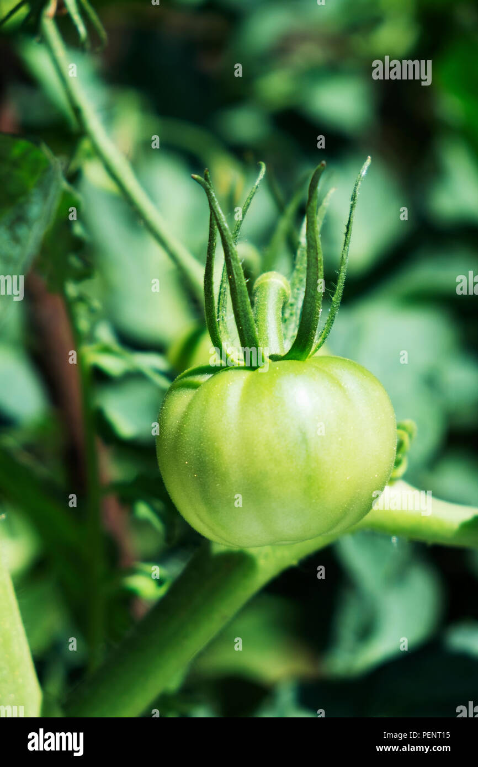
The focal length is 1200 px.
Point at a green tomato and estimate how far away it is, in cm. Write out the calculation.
Position in the image: (276, 448)
Endpoints: (159, 464), (396, 434)
Span in the image = √((396 − 159)² + (464 − 434)²) = 239 px
Actual span ≈ 4.8 cm
Distance = focal length × actual span / span in the image = 1200 × 4.8 / 239 = 24.1 cm
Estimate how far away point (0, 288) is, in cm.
25.1
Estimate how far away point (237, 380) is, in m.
0.24
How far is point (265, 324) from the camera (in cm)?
25.6
